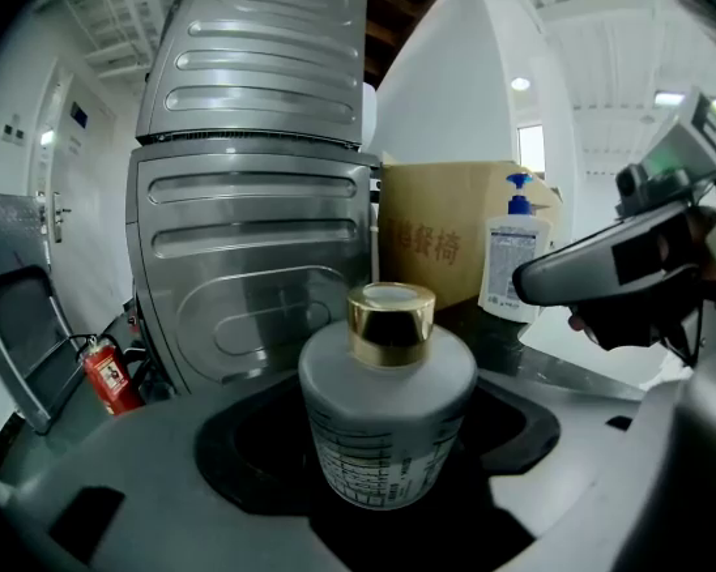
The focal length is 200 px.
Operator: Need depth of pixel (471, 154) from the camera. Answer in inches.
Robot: 32.9 inches
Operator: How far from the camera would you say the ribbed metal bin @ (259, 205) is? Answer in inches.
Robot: 13.1 inches
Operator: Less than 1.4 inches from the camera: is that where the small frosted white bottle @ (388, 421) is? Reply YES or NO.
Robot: NO
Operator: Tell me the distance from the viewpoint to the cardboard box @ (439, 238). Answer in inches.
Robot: 19.8 inches
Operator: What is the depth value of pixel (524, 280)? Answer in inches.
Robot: 3.2 inches
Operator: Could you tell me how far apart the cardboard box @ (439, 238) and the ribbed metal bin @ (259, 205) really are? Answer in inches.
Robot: 17.4 inches
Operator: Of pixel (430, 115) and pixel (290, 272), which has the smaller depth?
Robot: Pixel (290, 272)
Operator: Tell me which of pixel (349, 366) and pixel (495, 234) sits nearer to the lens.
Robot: Pixel (349, 366)
